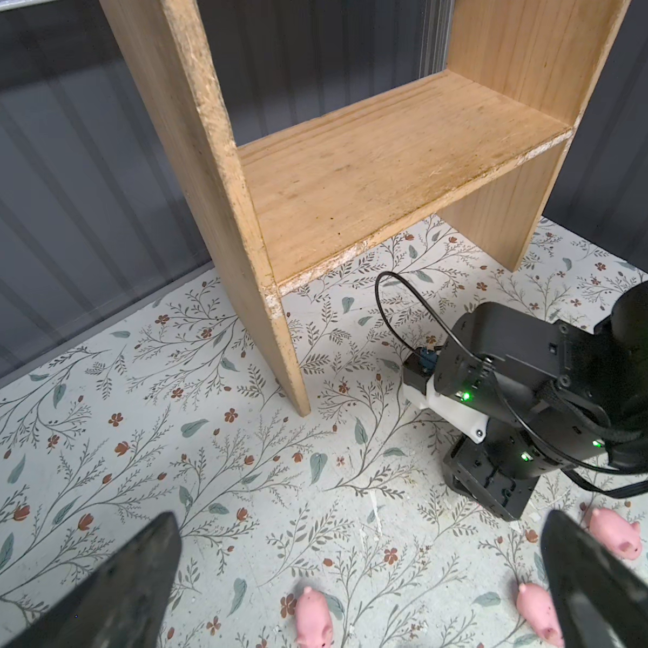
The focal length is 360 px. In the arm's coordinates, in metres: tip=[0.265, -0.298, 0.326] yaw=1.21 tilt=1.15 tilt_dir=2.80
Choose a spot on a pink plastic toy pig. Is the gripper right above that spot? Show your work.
Pink plastic toy pig: pixel (314, 624)
Going straight down, the gripper lands at: (370, 612)
Error right in the image ≈ -0.048 m
Error up in the image ≈ -0.009 m
Image right, in the arm's axes = (cos(yaw), sin(yaw)) = (cos(1.21), sin(1.21)) = (0.353, 0.936)
Image up, in the arm's axes = (-sin(yaw), cos(yaw)) = (-0.936, 0.353)
Move = error right × image right + error up × image up = -0.048 × (0.353, 0.936) + (-0.009) × (-0.936, 0.353) = (-0.009, -0.048) m
Target = tip + move = (0.265, -0.298) + (-0.009, -0.048) = (0.256, -0.346) m
Distance to move = √((-0.009)² + (-0.048)²) = 0.049 m
Lined up (within 0.02 m)? 0.049 ≥ 0.02, so no
